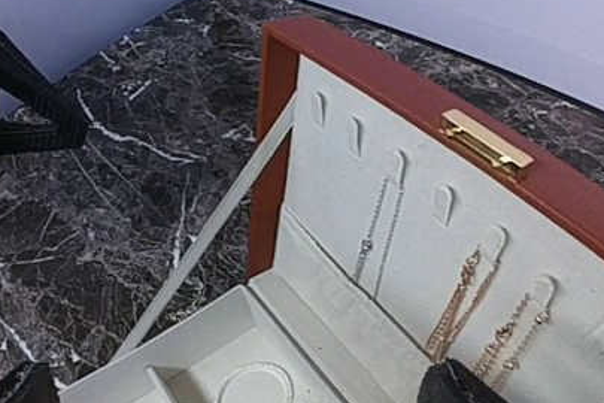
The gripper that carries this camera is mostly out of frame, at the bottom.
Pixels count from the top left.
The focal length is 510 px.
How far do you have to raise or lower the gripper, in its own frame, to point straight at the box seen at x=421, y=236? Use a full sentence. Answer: In the end effector's frame, the vertical correction needed to align with the box seen at x=421, y=236 is 3.6 centimeters down.
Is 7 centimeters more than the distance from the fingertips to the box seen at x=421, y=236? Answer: No
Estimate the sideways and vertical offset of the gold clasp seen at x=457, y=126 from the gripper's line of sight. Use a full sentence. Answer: The gripper is lined up with the gold clasp seen at x=457, y=126 once it moves 6.8 centimeters to the right and 2.5 centimeters up.
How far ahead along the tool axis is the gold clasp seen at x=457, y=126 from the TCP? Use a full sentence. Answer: The fingertips would draw level with the gold clasp seen at x=457, y=126 after a forward move of 7.3 centimeters.
